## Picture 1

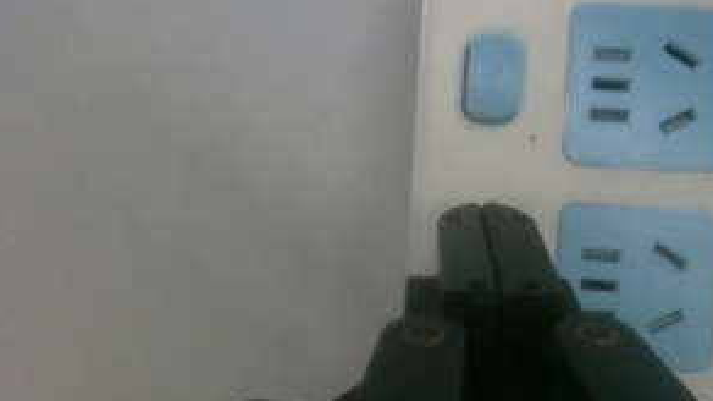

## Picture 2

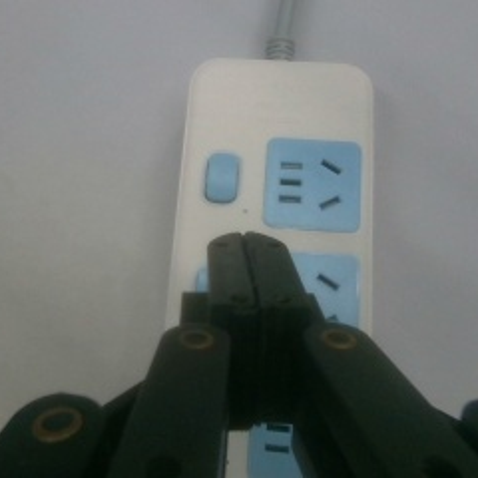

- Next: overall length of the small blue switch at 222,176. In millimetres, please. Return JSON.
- {"answer_mm": 18}
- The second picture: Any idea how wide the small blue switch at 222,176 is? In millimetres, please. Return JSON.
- {"answer_mm": 12}
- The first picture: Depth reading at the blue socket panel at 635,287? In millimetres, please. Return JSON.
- {"answer_mm": 111}
